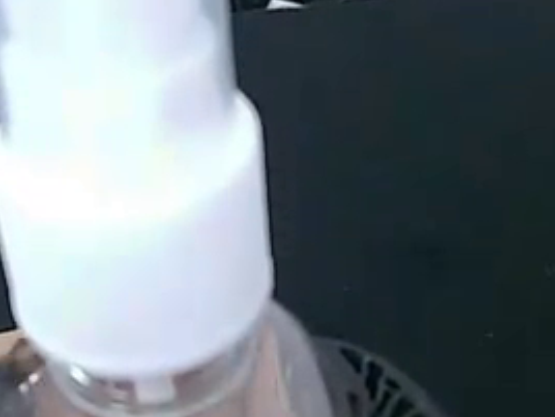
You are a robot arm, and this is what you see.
The point at (326, 191) is how far from the point at (293, 17) in cm?
7.6 centimetres
Are the camera and the point at (400, 272) separated by more than 41 centimetres? Write 1 for yes and 0 for no.
0
Check which of the point at (326, 191) and the point at (293, 17) is farther from the camera.
the point at (293, 17)
How far does the point at (522, 65) lie from the point of view of this shot in cm?
28.8 centimetres
What's the distance to the point at (524, 92) from the camera position in cm?
28.1 centimetres
How far does the camera sit from the point at (272, 187) in cm?
25.7 centimetres
